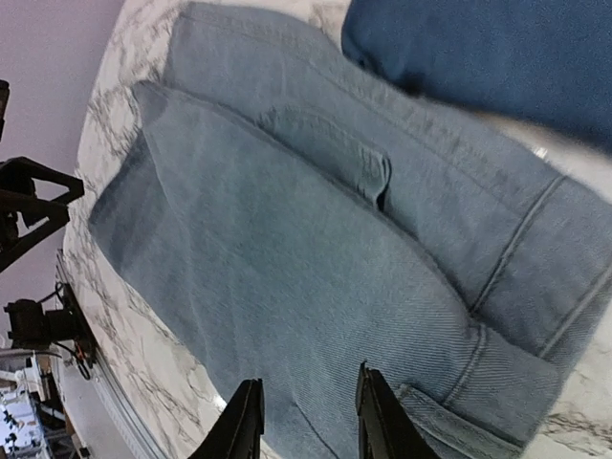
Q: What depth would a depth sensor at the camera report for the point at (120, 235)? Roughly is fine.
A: I'd say 317 millimetres.
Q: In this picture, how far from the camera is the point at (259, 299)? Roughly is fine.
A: Roughly 205 millimetres.
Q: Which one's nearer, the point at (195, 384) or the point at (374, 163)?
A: The point at (374, 163) is nearer the lens.
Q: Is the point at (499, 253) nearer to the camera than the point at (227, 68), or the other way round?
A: Looks like the point at (499, 253).
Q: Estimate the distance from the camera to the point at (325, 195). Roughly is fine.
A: About 173 millimetres from the camera.
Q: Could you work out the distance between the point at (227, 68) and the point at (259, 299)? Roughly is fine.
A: Looks like 183 millimetres.
